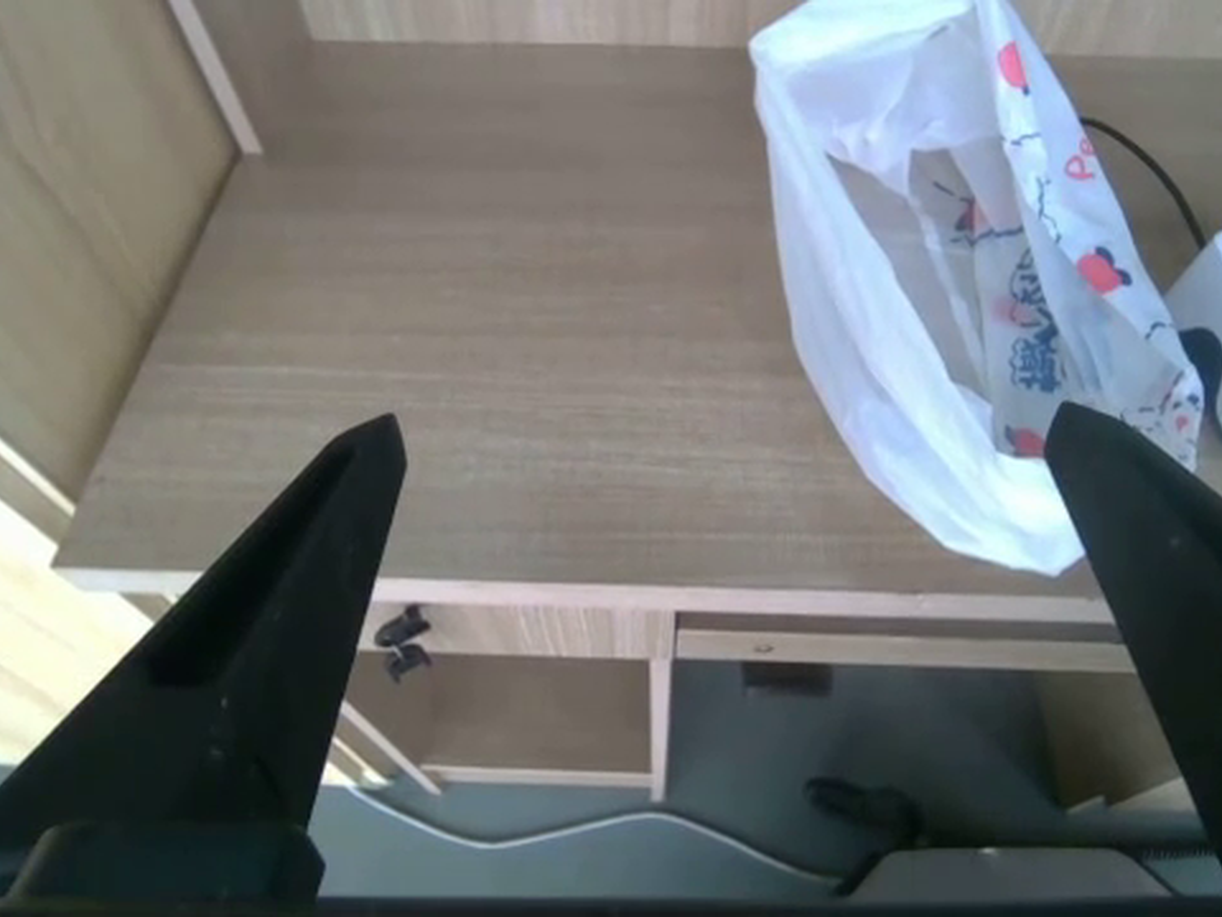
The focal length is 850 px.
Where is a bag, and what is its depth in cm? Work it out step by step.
Location: (966, 304)
Opposite edges: (797, 350), (1115, 201)
Size in the image = √((1115 − 797)² + (350 − 201)²) = 351 px
Physical size ≈ 19.8 cm
Depth = focal length × physical size ÷ size in the image = 850 × 19.8 ÷ 351 = 47.9 cm
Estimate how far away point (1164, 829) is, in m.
0.980
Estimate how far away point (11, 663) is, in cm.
65.1
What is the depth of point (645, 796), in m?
1.014
